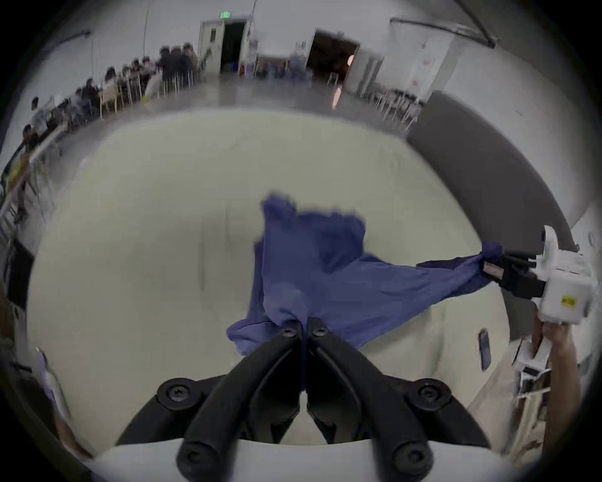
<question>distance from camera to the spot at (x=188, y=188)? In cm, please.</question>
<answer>About 35.0 cm</answer>
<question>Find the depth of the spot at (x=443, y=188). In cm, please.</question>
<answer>About 68.0 cm</answer>
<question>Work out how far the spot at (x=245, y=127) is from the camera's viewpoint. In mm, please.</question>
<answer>About 530 mm</answer>
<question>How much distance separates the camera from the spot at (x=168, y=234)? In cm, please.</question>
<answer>About 28.7 cm</answer>
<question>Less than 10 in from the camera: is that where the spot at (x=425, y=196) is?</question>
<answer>No</answer>
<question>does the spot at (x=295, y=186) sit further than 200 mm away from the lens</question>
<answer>Yes</answer>
